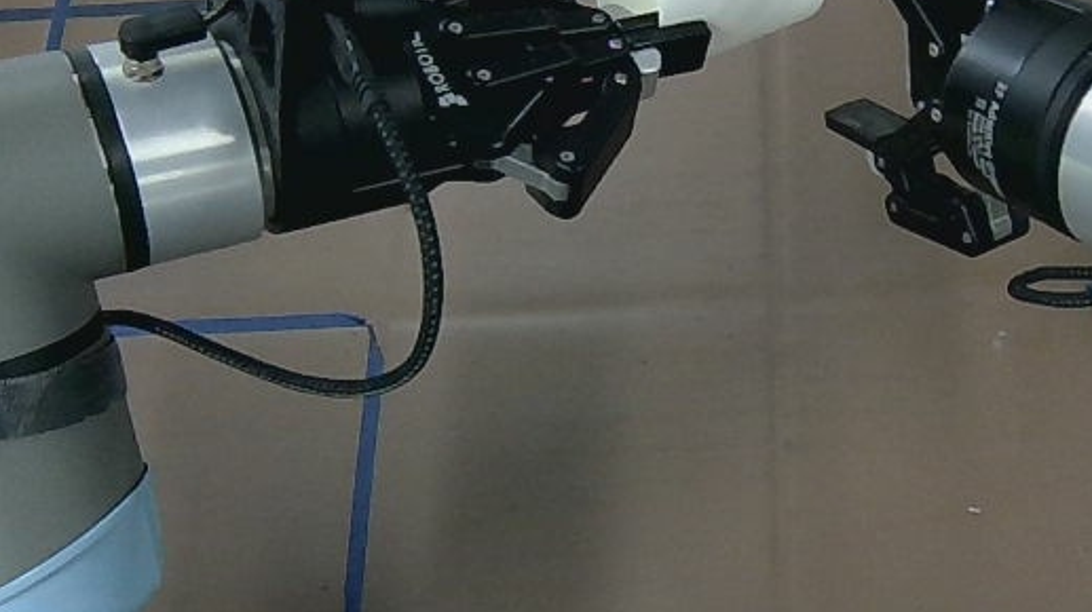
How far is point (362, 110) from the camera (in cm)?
49.5
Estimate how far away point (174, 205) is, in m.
0.474
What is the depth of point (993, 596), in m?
0.807
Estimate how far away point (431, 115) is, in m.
0.520
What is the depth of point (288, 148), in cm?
48.3
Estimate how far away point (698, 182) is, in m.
0.922
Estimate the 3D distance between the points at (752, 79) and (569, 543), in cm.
32.2
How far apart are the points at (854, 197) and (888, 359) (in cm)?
11.0
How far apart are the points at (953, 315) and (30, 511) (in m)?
0.535
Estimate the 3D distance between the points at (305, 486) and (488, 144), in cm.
40.6
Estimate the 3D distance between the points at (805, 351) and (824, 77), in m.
0.193
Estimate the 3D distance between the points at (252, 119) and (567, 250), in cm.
42.8
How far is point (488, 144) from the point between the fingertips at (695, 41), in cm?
11.4
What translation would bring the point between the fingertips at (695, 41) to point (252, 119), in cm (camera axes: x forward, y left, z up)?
-11.3, 14.1, -4.7
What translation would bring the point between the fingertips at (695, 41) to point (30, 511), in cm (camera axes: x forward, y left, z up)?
-12.1, 21.0, -17.5
